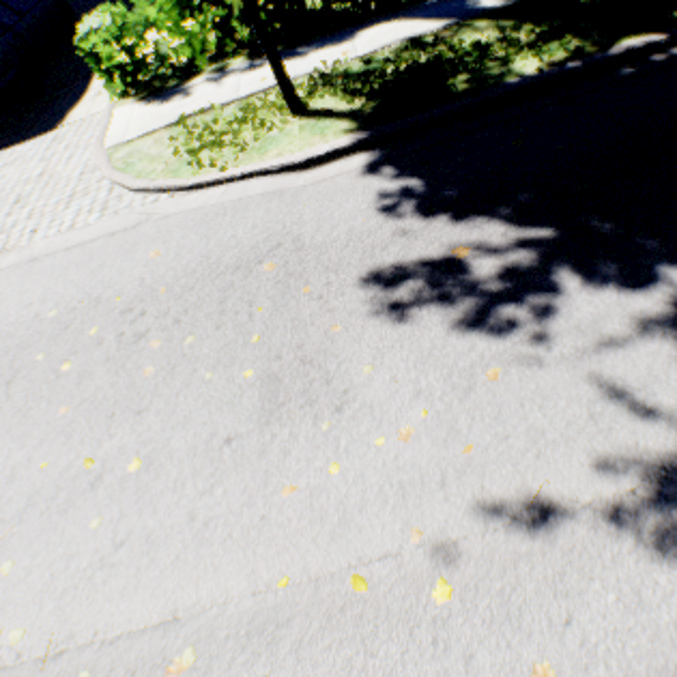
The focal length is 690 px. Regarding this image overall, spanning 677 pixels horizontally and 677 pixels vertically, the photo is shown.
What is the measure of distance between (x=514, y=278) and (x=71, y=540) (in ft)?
11.5

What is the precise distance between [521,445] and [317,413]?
56.6 inches

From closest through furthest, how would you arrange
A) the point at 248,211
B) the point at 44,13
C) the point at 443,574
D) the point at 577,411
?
the point at 443,574, the point at 577,411, the point at 248,211, the point at 44,13

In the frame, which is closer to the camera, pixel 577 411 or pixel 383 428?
pixel 577 411

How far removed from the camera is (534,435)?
4.21 meters

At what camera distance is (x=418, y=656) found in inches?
146

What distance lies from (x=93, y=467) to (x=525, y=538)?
3.14 meters

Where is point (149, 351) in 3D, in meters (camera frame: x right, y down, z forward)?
(-1.56, 0.05, 6.02)

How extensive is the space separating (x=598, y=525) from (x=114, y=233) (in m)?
5.81

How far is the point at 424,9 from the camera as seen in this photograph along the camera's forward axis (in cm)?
880

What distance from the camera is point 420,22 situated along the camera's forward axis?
28.1 feet

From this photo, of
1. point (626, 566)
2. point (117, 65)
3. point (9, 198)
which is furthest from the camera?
point (117, 65)

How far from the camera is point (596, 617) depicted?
349 centimetres

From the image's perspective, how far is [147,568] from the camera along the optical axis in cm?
463

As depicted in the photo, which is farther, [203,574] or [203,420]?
[203,420]

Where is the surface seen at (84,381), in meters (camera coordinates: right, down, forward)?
(-2.08, 0.29, 6.06)

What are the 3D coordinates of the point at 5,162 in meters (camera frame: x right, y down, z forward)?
(-4.86, -2.65, 10.15)

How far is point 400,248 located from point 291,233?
1225 mm

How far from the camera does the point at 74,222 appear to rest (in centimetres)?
808

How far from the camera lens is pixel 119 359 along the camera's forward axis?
20.0 ft

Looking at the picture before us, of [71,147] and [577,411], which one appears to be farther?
[71,147]

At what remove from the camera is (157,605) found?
4438 mm

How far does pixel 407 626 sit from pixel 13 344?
472 centimetres
